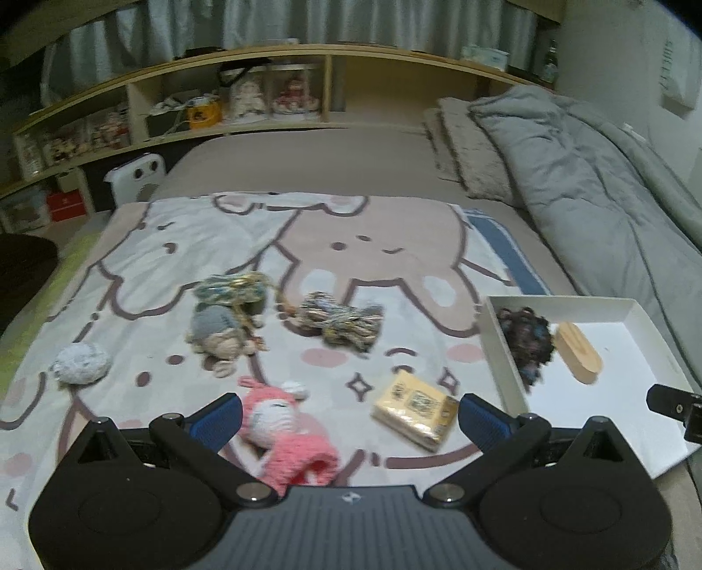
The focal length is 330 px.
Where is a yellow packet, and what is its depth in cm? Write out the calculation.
Location: (414, 410)
Edges: (383, 392), (450, 429)
Apparent size = √((450 − 383)² + (429 − 392)²) = 77 px
Physical size ≈ 7.3 cm
Distance from the camera = focal length × physical size / apparent size = 330 × 7.3 / 77 = 31.3 cm
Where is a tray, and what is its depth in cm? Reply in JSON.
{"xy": [632, 307], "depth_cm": 40.0}
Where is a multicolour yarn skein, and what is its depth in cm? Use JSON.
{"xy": [340, 322], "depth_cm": 35.7}
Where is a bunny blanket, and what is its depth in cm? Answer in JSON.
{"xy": [307, 236], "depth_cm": 51.0}
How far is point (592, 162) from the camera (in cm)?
56.7
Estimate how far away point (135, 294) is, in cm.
38.8
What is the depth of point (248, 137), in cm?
89.7
